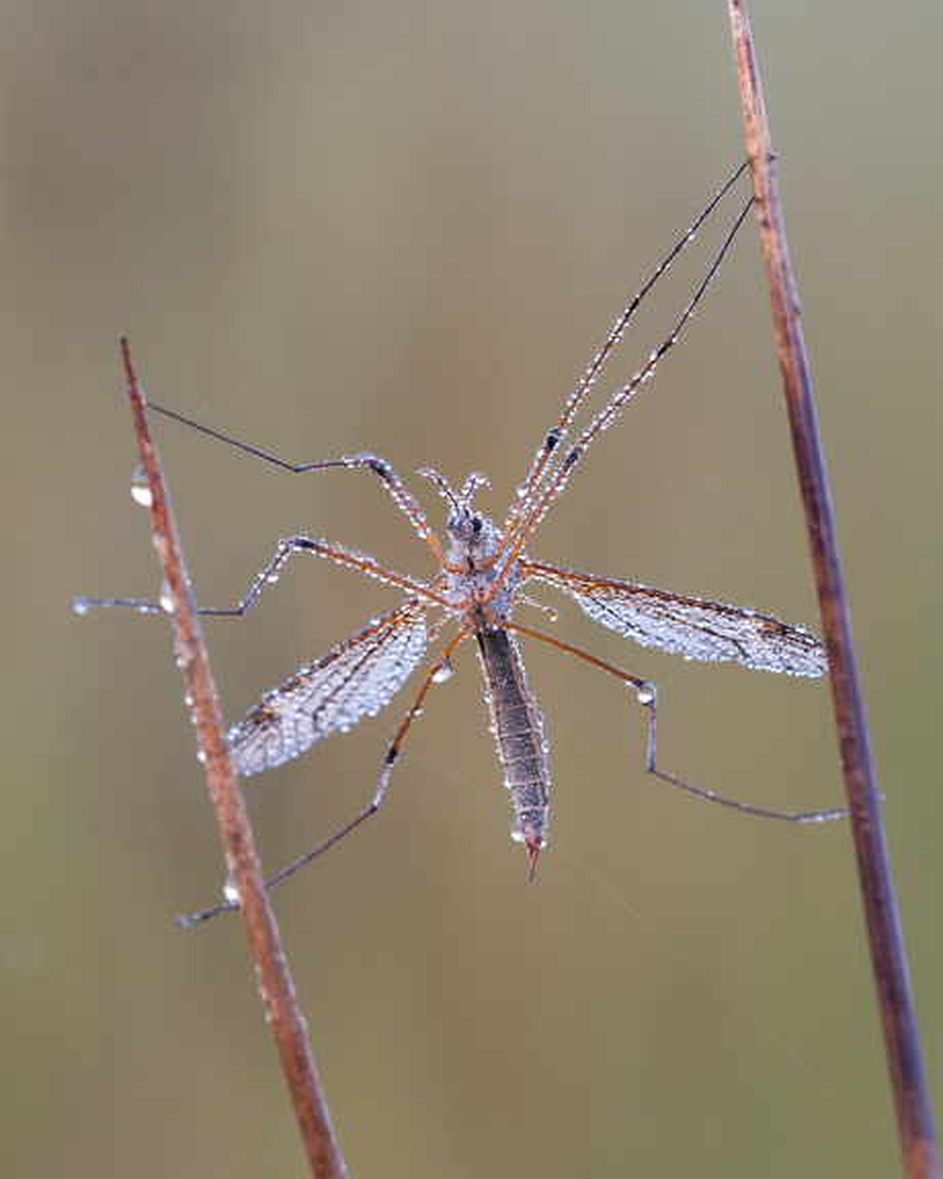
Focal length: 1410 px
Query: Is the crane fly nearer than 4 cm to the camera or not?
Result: No.
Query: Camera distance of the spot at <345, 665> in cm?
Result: Its depth is about 7.9 cm.
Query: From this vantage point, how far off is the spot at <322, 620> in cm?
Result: Maybe 9.7 cm.
